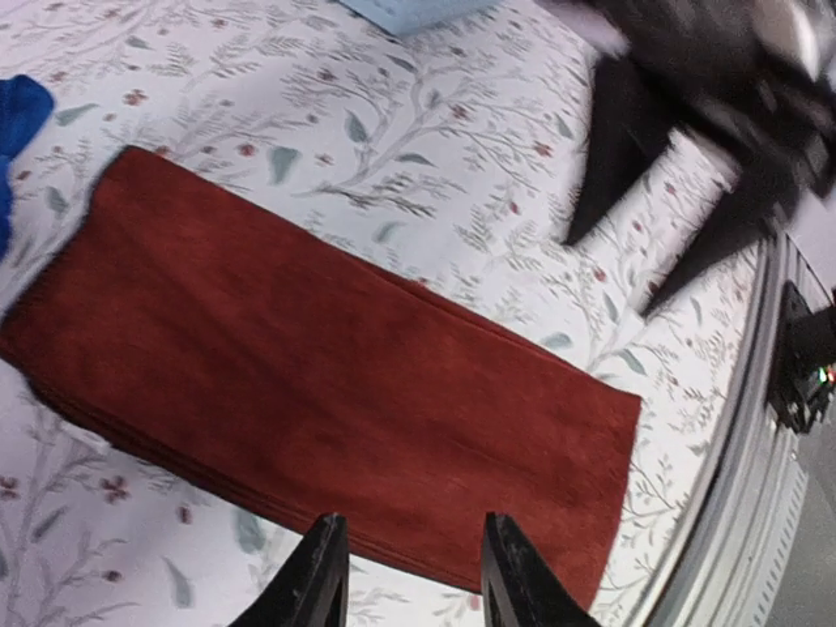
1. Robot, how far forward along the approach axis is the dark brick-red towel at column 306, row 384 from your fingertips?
Approximately 11 centimeters.
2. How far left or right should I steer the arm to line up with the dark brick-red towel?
Left 5 centimeters.
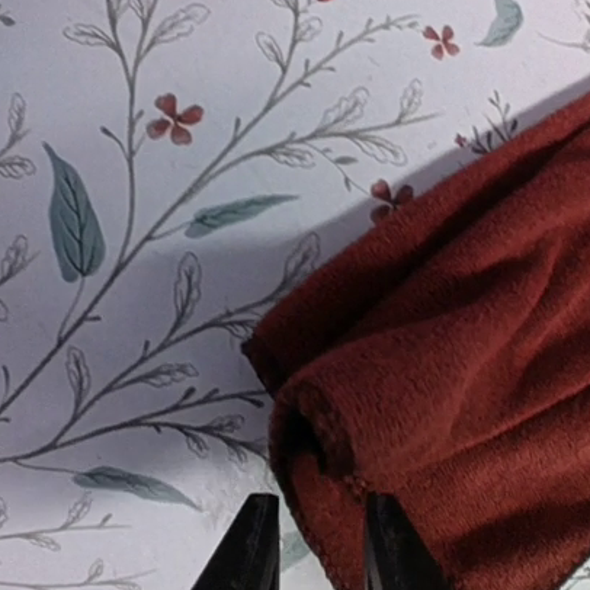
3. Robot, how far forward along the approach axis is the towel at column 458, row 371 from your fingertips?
Approximately 2 centimeters.
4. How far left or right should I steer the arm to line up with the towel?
Right 3 centimeters.
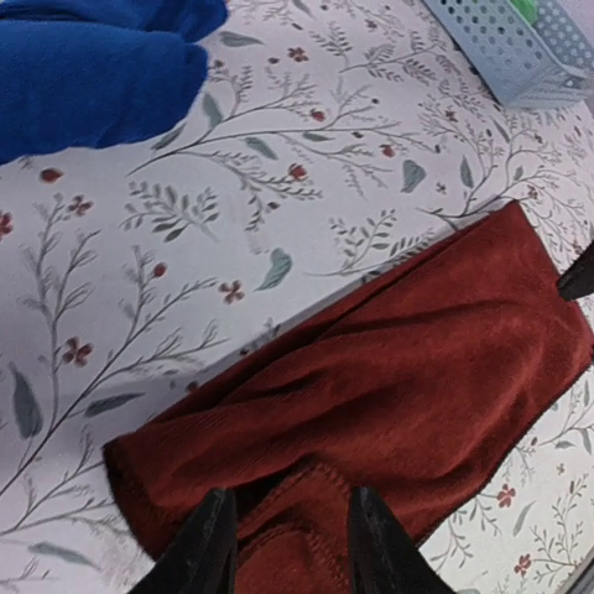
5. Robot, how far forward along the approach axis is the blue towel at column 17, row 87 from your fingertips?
Approximately 11 centimeters.
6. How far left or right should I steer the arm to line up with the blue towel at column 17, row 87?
Left 12 centimeters.
